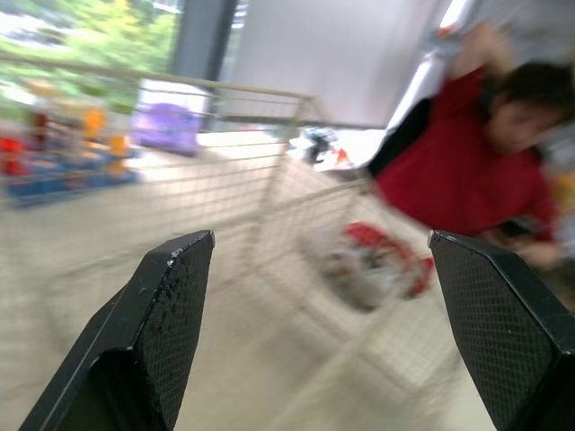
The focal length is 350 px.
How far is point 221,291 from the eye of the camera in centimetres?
36.6

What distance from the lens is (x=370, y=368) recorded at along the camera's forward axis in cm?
34.2

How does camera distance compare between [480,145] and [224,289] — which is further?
[480,145]

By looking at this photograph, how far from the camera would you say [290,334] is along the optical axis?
1.139ft

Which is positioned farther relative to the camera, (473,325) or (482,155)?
(482,155)

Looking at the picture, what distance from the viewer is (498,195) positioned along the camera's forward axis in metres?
0.899

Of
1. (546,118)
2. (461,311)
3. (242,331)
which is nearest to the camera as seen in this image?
(461,311)

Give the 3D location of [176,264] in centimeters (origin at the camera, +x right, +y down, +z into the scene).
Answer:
(-2.4, 1.1, 7.5)

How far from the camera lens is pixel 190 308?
3.14 inches

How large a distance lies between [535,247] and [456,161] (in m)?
0.311

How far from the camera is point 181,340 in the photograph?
0.241ft

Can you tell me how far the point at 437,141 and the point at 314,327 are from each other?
0.728 metres

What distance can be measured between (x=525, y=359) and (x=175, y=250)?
2.80 inches

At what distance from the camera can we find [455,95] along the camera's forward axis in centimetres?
88.9

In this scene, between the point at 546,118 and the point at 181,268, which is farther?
the point at 546,118

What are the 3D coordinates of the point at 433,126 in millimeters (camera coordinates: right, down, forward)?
(377, -229, 934)

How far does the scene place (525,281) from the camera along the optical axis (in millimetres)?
69

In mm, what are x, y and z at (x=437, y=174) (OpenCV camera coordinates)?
(383, -100, 927)

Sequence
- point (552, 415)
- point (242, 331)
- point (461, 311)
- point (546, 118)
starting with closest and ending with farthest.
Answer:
1. point (552, 415)
2. point (461, 311)
3. point (242, 331)
4. point (546, 118)

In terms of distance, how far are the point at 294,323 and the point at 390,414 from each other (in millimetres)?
118

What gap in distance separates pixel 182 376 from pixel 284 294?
320 mm

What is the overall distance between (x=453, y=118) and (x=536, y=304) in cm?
95.4

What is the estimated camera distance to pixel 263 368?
305mm
